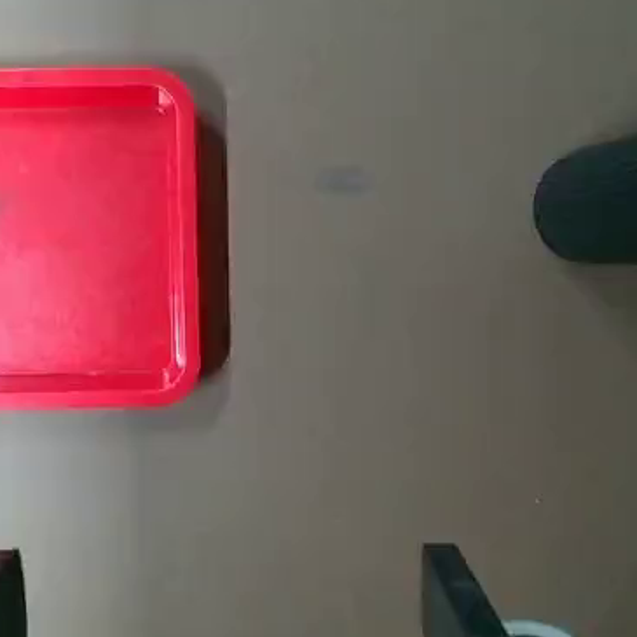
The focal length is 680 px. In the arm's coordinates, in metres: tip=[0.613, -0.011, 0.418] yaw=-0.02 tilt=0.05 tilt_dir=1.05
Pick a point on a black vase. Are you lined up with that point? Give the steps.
Black vase: pixel (622, 199)
Going straight down, the gripper lands at: (247, 343)
Error right in the picture ~ 0.243 m
Error up in the picture ~ 0.106 m
Picture right, in the arm's axes = (cos(yaw), sin(yaw)) = (cos(-0.02), sin(-0.02)) = (1.000, -0.020)
Picture up, in the arm's axes = (-sin(yaw), cos(yaw)) = (0.020, 1.000)
Move = error right * picture right + error up * picture up = 0.243 * (1.000, -0.020) + 0.106 * (0.020, 1.000) = (0.245, 0.101) m
New position = tip + move = (0.613, -0.011) + (0.245, 0.101) = (0.858, 0.090) m
Length of the move = sqrt(0.245**2 + 0.101**2) = 0.265 m
Lined up (within 0.02 m)? 0.265 >= 0.02, so no
